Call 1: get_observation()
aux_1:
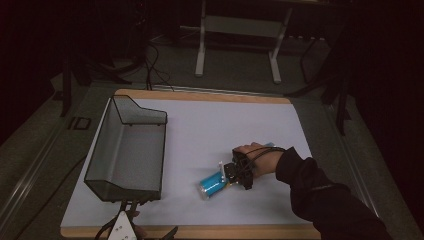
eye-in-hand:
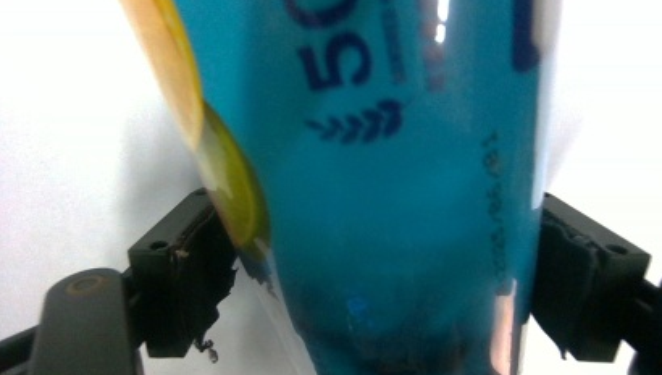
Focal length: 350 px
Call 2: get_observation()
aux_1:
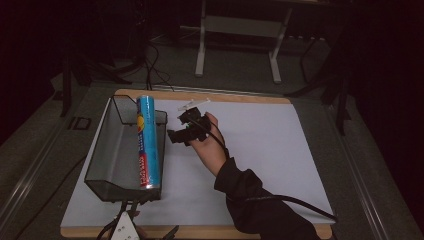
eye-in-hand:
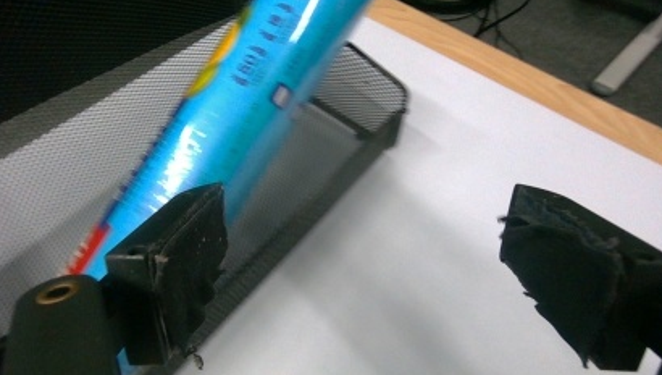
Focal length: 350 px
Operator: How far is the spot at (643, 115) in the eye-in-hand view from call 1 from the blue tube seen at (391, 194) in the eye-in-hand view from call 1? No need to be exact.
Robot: 5 inches.
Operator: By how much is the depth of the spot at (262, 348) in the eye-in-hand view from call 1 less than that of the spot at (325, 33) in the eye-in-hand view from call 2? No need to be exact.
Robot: 2 inches.
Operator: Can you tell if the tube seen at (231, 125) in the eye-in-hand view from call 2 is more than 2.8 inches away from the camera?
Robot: Yes.
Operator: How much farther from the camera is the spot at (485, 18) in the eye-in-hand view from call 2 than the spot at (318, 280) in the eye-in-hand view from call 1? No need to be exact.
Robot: 50 inches.
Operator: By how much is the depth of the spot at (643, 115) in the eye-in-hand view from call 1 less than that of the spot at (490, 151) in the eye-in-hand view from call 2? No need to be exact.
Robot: 7 inches.
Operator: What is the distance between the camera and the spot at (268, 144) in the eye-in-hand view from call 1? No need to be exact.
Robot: 2 inches.
